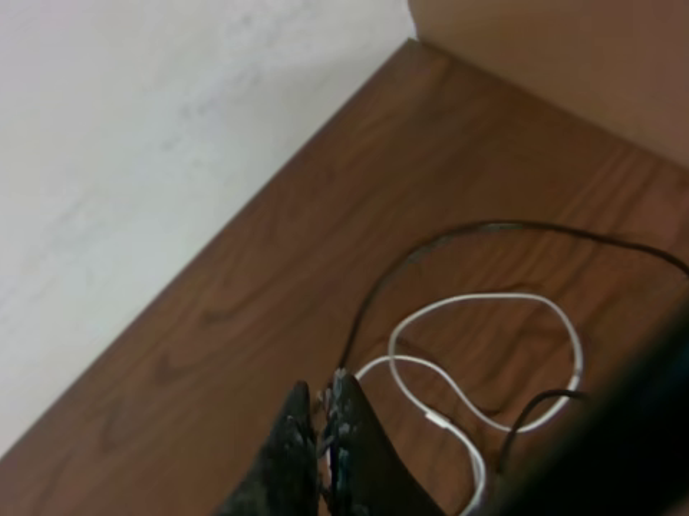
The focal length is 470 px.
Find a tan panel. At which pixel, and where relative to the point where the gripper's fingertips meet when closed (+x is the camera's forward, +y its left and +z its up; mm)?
[603, 58], offset (273, -204, 187)

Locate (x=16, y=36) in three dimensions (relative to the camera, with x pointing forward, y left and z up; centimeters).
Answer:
(29.8, 22.3, 15.1)

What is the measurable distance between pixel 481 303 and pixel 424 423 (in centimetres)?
11.1

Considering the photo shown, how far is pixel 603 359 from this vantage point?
0.360 m

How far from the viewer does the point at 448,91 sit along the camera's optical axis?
499mm

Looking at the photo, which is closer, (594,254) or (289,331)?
(594,254)

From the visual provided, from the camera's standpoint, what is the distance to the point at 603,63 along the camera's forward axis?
0.372m

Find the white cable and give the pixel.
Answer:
[511, 295]

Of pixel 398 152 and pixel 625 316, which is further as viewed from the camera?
pixel 398 152

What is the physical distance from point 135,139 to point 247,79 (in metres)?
0.120

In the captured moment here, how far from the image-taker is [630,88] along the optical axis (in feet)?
1.222

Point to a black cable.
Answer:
(421, 247)

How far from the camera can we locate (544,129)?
1.464 ft

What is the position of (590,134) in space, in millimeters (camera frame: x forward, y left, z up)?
(430, -219, 111)

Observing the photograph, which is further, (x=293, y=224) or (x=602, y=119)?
(x=293, y=224)

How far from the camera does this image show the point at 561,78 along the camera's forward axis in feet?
1.379

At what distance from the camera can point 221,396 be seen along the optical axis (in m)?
0.450

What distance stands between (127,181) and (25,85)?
0.115m

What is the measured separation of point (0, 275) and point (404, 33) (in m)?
0.484

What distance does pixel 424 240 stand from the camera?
0.444 meters
